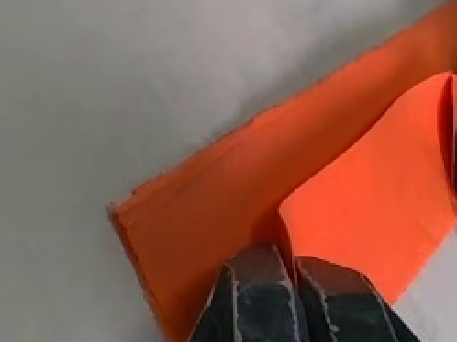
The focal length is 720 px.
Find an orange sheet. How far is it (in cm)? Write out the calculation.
Position in the image: (353, 170)
Opposite edges: (307, 91), (416, 272)
Apparent size = sqrt((416 - 307)^2 + (272 - 91)^2) = 211 px
True size ≈ 3.9 cm
Depth = focal length * true size / apparent size = 720 * 3.9 / 211 = 13.3 cm
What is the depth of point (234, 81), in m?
0.118
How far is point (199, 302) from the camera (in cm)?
10.0
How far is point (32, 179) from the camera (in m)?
0.091
